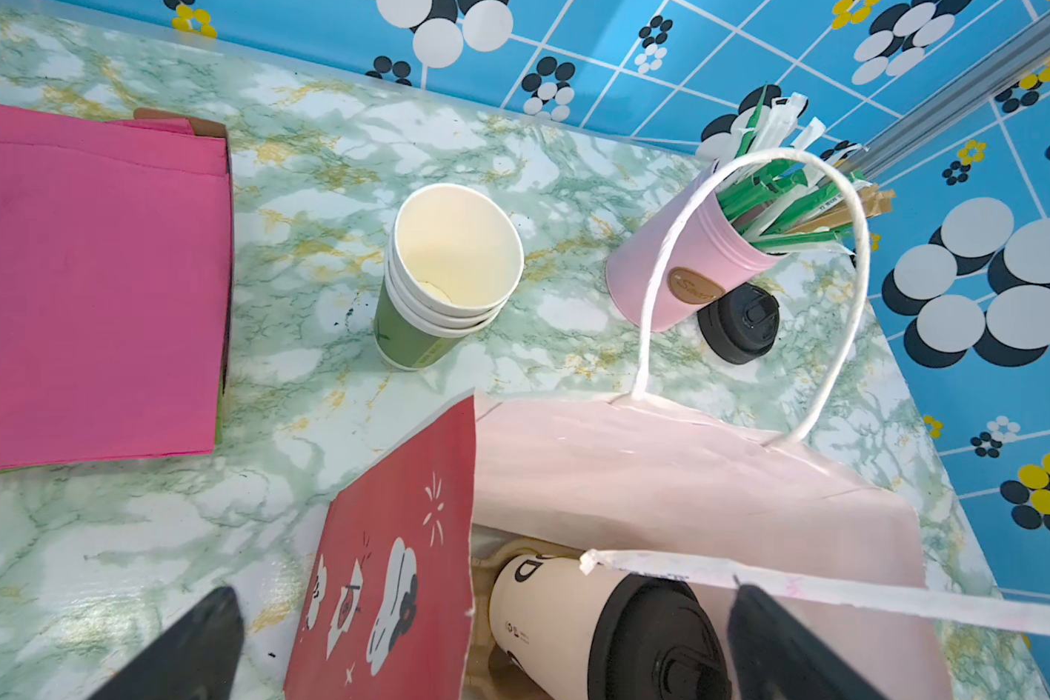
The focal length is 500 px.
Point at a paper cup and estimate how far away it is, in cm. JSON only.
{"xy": [459, 257], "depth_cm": 36.3}
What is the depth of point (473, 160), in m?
0.564
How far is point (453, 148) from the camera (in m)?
0.559
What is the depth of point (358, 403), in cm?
40.7
